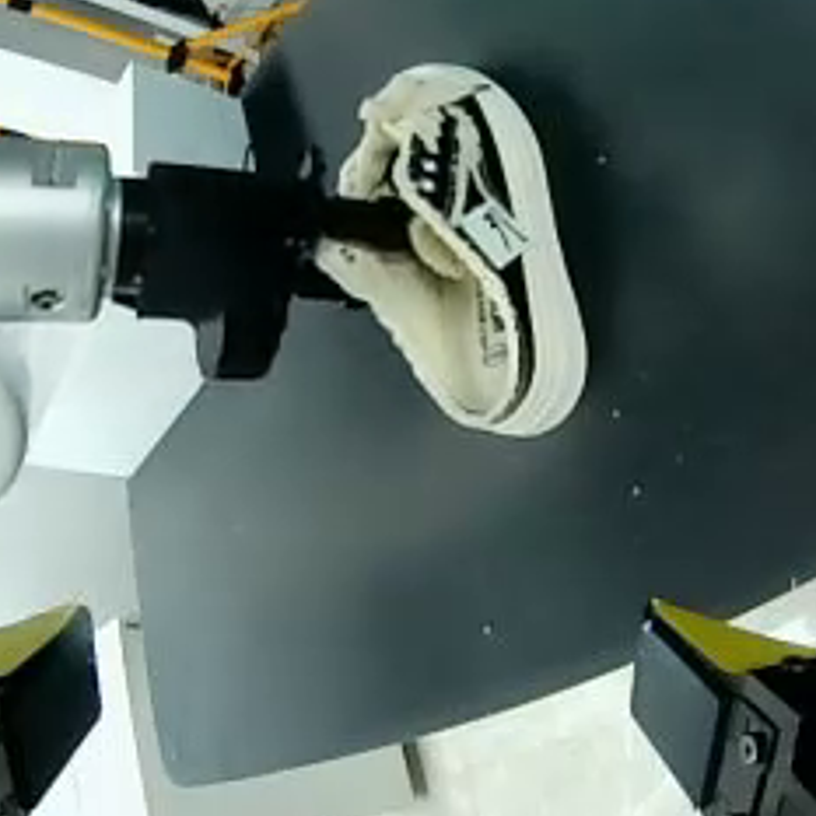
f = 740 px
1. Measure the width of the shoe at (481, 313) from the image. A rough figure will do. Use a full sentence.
The physical width of the shoe at (481, 313) comes out to 12 centimeters.
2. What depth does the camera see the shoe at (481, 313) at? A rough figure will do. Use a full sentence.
The shoe at (481, 313) has a depth from the camera of 40 centimeters.
